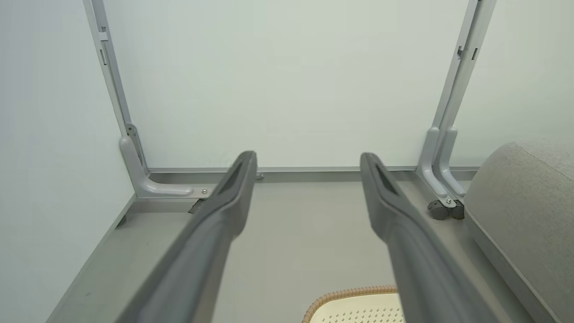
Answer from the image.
what depth is the spot at pixel (x=97, y=149) at
A: 302 millimetres B: 584 millimetres C: 1130 millimetres
B
What distance separates the spot at pixel (x=416, y=279) from the camera?
A: 132 millimetres B: 63 millimetres
B
Compute the norm of the vector from the spot at pixel (x=49, y=40) to the spot at pixel (x=416, y=279).
A: 364 millimetres B: 621 millimetres
B
Say which is more distant from the camera: the spot at pixel (x=159, y=290) or the spot at pixel (x=346, y=139).
A: the spot at pixel (x=159, y=290) B: the spot at pixel (x=346, y=139)
B
How far off is the spot at pixel (x=409, y=139) from whoever took this picture?
A: 858 millimetres B: 1666 millimetres
A
